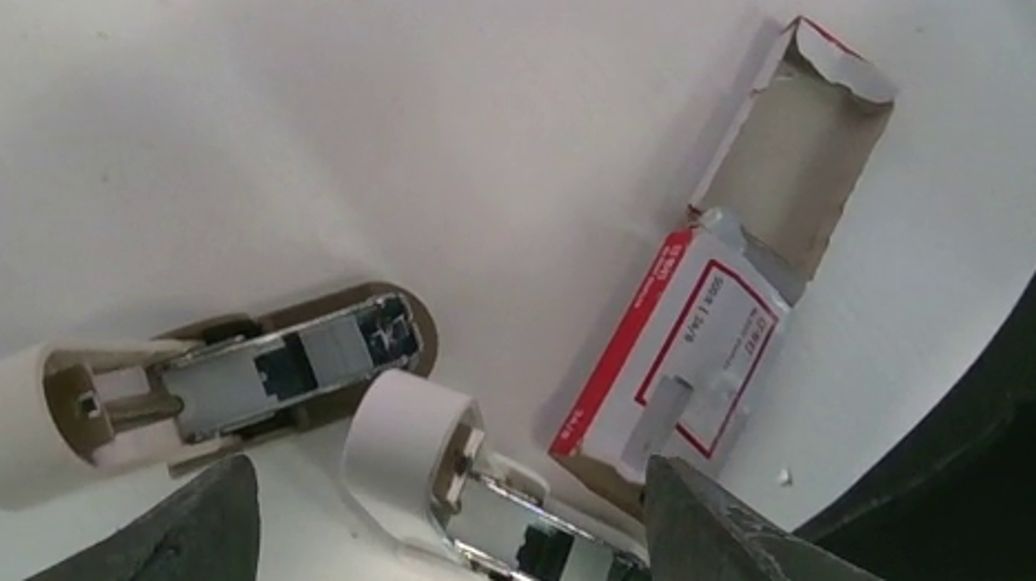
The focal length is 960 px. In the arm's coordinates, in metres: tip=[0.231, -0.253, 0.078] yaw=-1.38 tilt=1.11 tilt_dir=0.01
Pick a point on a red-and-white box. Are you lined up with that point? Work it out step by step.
Red-and-white box: pixel (662, 404)
Spot straight below the gripper: (444, 482)
Error right in the picture ≈ 0.070 m
Error up in the picture ≈ 0.023 m
Picture right, in the arm's axes = (cos(yaw), sin(yaw)) = (cos(-1.38), sin(-1.38)) = (0.190, -0.982)
Picture up, in the arm's axes = (-sin(yaw), cos(yaw)) = (0.982, 0.190)
Move = error right * picture right + error up * picture up = 0.070 * (0.190, -0.982) + 0.023 * (0.982, 0.190) = (0.036, -0.064) m
Target = tip + move = (0.231, -0.253) + (0.036, -0.064) = (0.267, -0.317) m
Length of the move = sqrt(0.036^2 + (-0.064)^2) = 0.073 m
Lined up (within 0.02 m)? 0.073 >= 0.02, so no
